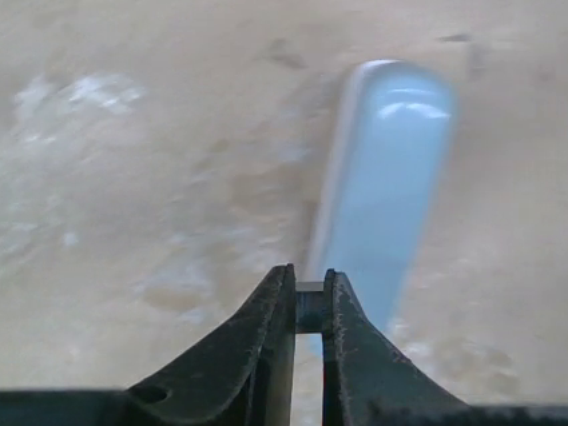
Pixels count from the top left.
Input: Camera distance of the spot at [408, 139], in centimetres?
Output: 16.5 cm
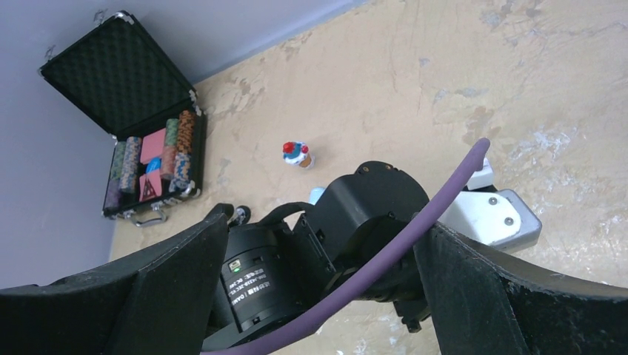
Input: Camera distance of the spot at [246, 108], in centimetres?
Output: 67.4 cm
